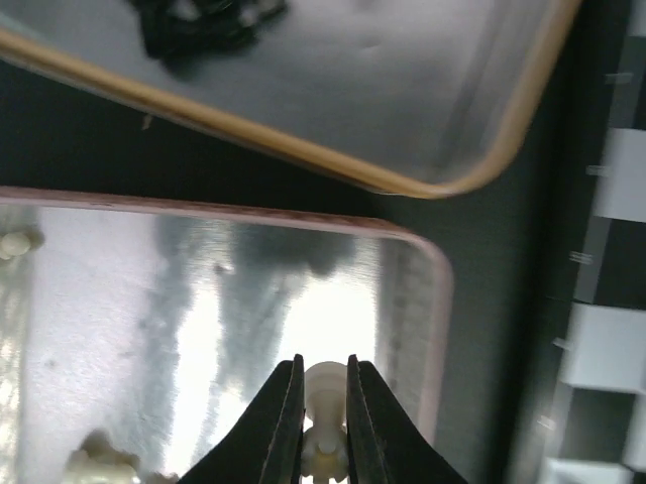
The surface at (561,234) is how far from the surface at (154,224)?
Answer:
152 millimetres
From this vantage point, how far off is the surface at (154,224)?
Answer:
150 millimetres
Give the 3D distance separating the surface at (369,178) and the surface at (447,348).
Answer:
92 millimetres
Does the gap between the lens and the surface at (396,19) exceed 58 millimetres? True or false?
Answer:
true
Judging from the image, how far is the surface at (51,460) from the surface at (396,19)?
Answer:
219 millimetres
